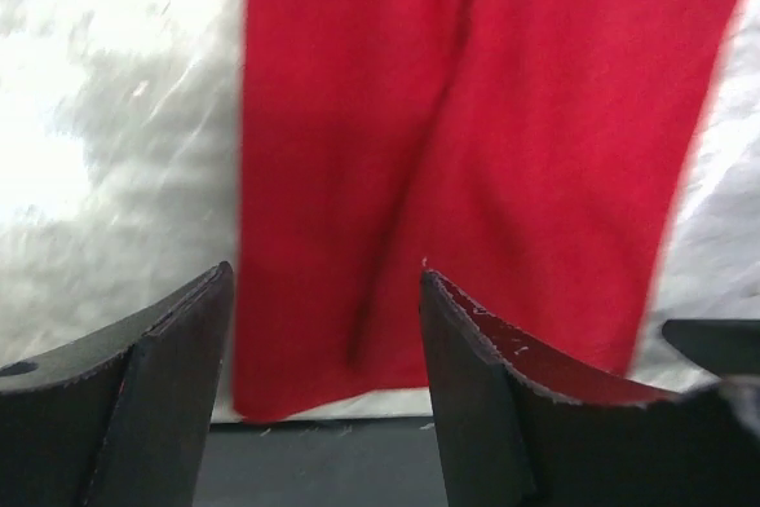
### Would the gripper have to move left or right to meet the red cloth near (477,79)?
Right

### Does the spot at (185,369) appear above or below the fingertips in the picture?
Below

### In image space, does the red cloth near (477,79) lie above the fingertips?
Yes

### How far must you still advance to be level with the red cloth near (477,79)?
7.4 centimetres

